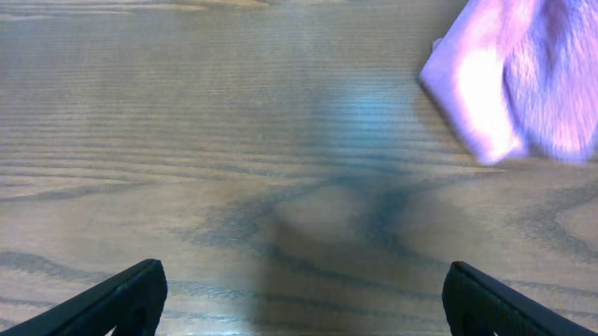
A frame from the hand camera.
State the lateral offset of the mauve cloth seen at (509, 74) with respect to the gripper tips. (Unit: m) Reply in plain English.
That's 0.147 m to the right.
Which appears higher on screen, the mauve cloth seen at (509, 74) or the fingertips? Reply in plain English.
In the 2D image, the mauve cloth seen at (509, 74) appears higher than the fingertips.
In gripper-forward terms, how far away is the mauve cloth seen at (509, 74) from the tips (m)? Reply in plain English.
Approximately 0.148 m.
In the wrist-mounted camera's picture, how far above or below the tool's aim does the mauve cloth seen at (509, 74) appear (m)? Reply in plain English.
Target offset 0.039 m up.
